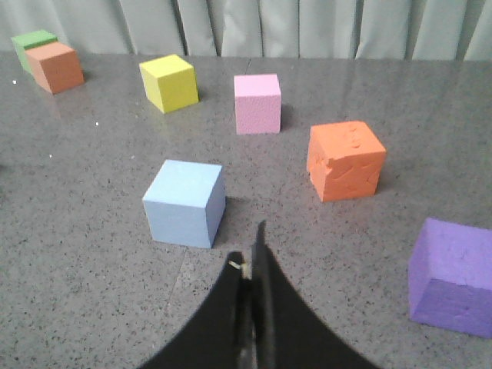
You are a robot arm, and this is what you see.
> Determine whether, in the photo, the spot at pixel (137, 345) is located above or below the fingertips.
Below.
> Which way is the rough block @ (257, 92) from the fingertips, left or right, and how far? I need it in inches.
0.5 in right.
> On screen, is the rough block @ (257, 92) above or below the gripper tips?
Above.
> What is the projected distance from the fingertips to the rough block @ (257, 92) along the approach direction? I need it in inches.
15.6 in.
